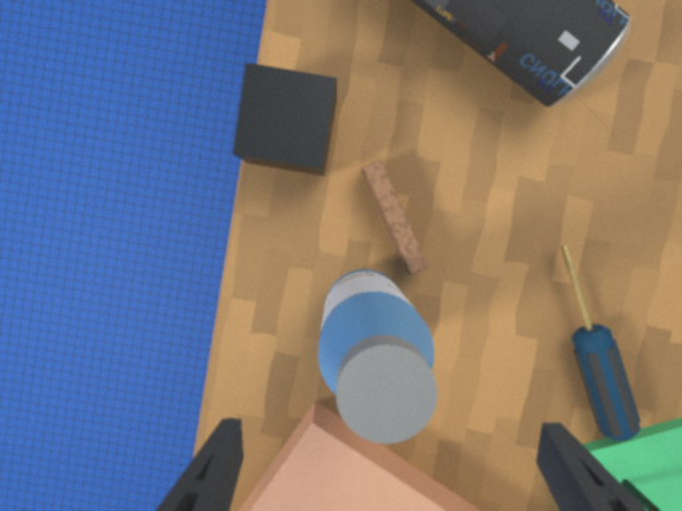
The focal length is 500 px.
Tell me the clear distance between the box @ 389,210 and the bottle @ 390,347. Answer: ~10 millimetres
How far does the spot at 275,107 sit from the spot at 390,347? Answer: ~140 millimetres
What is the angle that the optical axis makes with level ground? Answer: ~85 degrees
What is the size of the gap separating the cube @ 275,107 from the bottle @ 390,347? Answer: ~56 millimetres
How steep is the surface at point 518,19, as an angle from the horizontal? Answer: ~34 degrees
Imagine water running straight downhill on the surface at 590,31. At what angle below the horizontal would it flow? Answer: ~3 degrees
